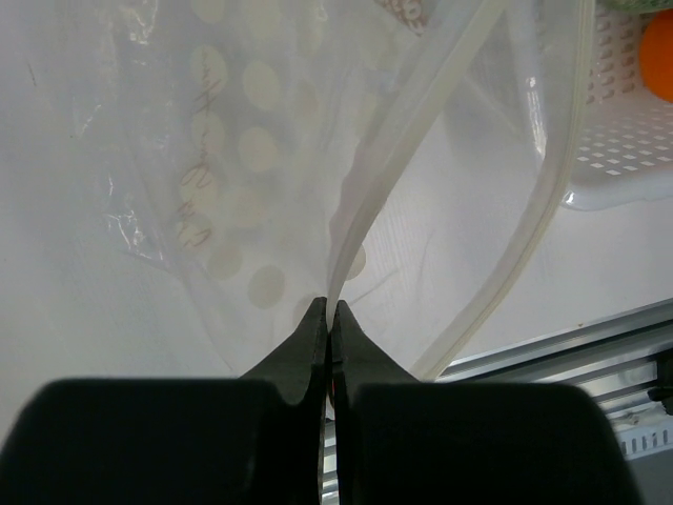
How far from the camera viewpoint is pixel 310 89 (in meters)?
0.296

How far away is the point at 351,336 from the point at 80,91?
0.291 metres

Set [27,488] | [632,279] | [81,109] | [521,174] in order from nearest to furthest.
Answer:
[27,488], [81,109], [521,174], [632,279]

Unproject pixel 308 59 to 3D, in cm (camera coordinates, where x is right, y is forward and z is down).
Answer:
(-2.1, 29.0, -14.0)

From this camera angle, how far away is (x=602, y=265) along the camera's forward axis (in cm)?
35.6

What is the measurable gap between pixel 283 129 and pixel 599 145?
8.66 inches

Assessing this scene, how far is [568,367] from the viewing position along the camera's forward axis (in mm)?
384

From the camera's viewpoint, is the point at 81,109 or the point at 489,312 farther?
the point at 489,312

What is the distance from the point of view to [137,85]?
0.938 feet

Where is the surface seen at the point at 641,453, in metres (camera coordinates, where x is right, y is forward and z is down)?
(0.316, 0.422, 0.205)

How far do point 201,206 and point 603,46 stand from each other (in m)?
0.320

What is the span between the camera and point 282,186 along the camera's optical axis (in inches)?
12.40

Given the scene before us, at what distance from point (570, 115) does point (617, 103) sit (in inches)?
1.47

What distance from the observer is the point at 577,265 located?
35.4 cm

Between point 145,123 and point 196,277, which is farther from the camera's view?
point 196,277

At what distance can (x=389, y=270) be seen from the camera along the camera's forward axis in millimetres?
343

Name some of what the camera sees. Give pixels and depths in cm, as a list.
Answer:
- zip-top bag (232, 138): 30.2 cm

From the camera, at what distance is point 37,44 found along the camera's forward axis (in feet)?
0.899
